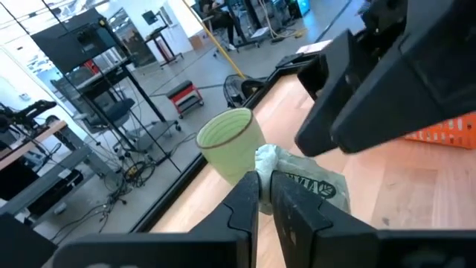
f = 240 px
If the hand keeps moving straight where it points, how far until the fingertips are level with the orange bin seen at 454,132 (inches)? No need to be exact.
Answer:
6
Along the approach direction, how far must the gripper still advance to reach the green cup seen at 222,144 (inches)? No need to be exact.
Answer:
7
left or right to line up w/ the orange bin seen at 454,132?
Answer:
right
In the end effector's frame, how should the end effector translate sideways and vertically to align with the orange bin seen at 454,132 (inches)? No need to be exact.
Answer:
right 8, down 1
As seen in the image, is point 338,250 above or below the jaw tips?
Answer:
below
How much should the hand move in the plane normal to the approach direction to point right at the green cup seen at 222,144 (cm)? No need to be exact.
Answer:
left 3, down 5
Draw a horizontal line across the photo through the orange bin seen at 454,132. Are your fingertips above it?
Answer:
no
